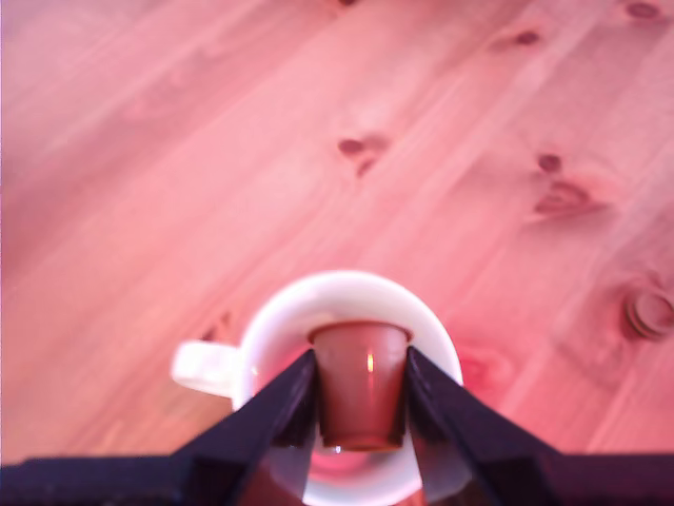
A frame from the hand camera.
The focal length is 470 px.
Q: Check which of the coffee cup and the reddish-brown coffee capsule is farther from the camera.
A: the coffee cup
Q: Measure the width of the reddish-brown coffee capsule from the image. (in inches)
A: ~0.8 inches
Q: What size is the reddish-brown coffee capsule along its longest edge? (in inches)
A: ~1.2 inches
